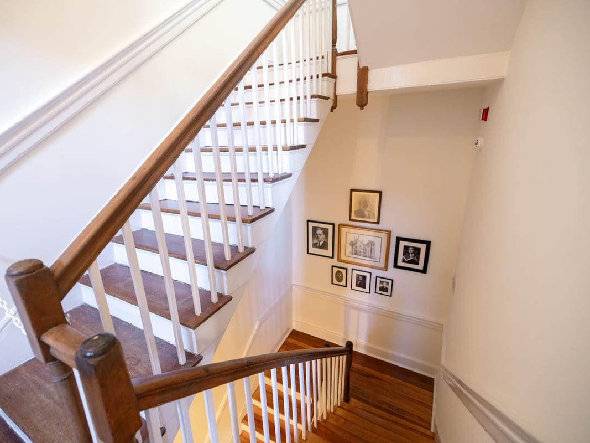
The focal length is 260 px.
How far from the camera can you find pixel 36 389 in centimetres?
110

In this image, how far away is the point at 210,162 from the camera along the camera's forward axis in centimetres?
182

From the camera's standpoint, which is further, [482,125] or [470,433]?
[482,125]

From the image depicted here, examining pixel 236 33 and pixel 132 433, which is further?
pixel 236 33

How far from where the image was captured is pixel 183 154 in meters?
1.96

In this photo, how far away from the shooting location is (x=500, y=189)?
1.32m

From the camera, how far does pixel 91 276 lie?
663 millimetres

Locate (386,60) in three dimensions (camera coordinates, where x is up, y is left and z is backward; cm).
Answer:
(106, -59, -175)

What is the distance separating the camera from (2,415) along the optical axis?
3.65ft

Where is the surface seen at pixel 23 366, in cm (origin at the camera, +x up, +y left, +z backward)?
(-72, 136, -122)

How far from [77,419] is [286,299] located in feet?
10.3

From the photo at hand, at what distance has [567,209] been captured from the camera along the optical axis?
0.76 m

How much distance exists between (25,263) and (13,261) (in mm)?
1127

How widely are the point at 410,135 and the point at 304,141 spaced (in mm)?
1378

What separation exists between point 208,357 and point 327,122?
8.55 ft

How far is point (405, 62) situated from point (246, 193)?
136cm

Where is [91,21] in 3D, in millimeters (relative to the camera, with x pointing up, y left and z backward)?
(1113, 1142, -1391)

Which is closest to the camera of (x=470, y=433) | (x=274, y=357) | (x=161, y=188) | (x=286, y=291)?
(x=274, y=357)

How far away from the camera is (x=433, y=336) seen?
2969 millimetres

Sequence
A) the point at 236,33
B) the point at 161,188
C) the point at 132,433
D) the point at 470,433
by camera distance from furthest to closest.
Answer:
the point at 236,33, the point at 161,188, the point at 470,433, the point at 132,433

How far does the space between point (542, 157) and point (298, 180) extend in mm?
2586

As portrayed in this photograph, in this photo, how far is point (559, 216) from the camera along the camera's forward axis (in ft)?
2.59

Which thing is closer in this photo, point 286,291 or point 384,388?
point 384,388
